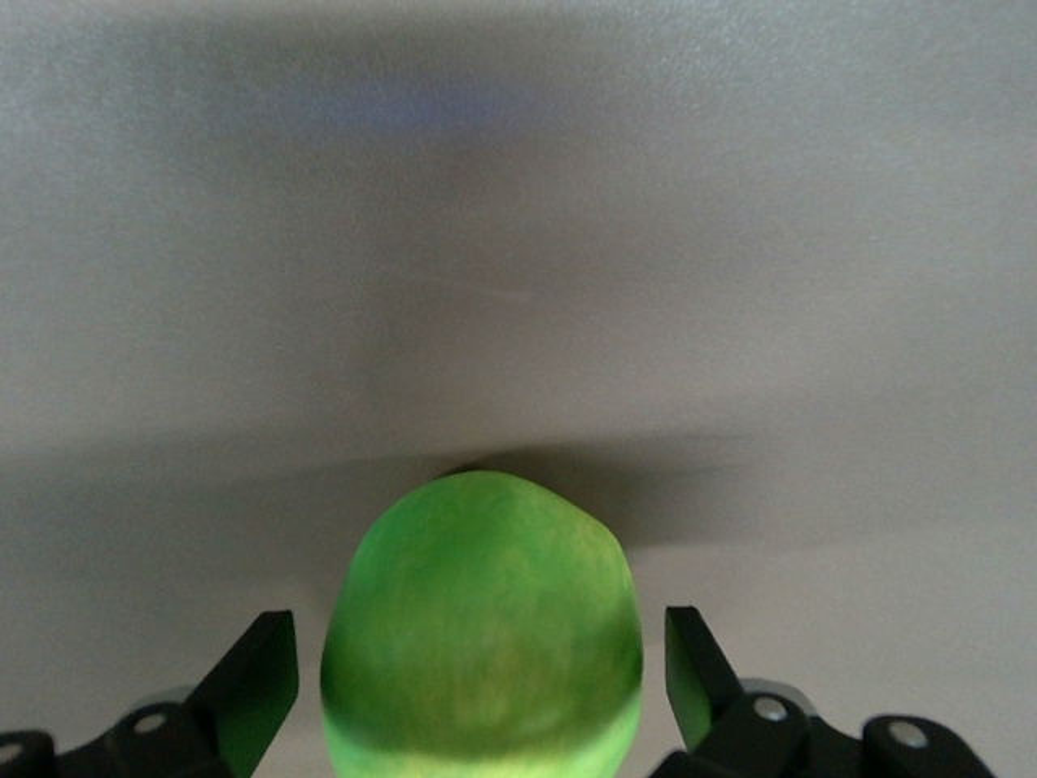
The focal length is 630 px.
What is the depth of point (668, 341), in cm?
15.3
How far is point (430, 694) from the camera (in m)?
0.121
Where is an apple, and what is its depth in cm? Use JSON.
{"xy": [483, 641], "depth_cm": 12.4}
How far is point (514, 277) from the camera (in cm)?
14.5
